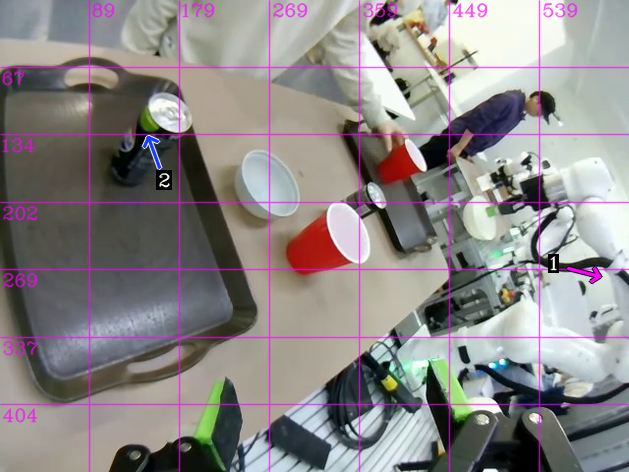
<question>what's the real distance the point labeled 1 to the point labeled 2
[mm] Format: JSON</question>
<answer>{"estimate_mm": 4443}</answer>
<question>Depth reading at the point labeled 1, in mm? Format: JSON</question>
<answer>{"estimate_mm": 3126}</answer>
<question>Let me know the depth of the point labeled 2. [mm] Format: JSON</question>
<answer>{"estimate_mm": 323}</answer>
